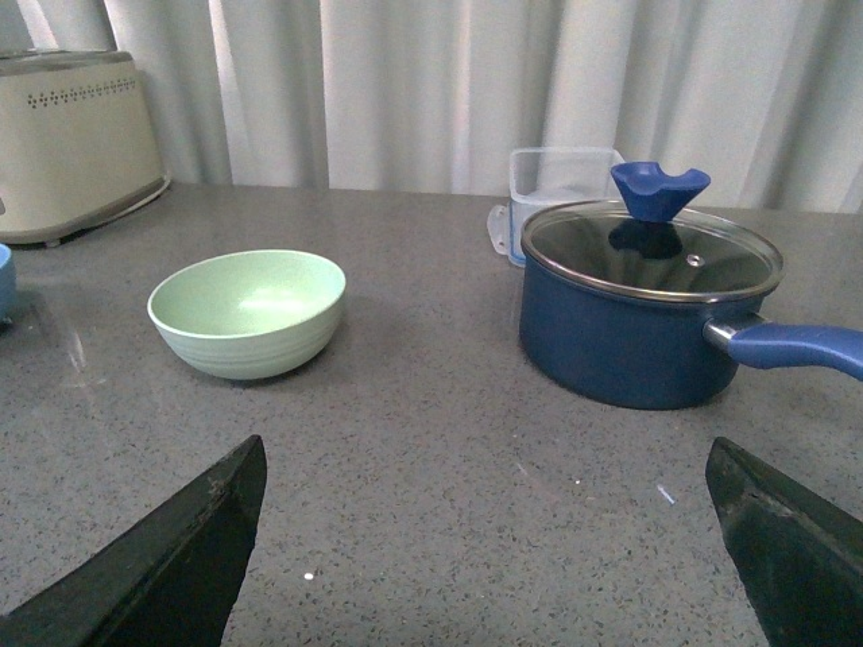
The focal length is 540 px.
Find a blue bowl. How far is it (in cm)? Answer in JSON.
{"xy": [7, 268], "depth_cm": 41.2}
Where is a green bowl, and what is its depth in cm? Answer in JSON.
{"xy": [247, 316], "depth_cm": 43.9}
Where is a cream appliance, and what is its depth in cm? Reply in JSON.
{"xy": [82, 165], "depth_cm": 62.3}
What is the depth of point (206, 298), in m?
0.42
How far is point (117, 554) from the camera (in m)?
0.07
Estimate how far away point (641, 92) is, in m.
0.69
